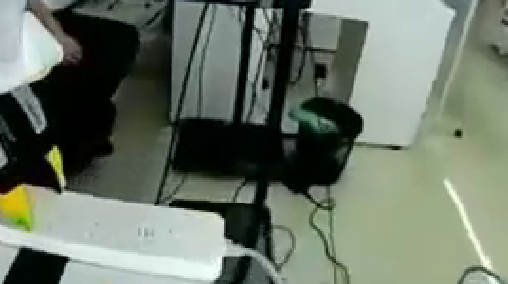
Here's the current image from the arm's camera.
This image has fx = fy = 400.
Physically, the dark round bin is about 34.7 cm in length.
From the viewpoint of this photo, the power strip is 34.7 cm away.
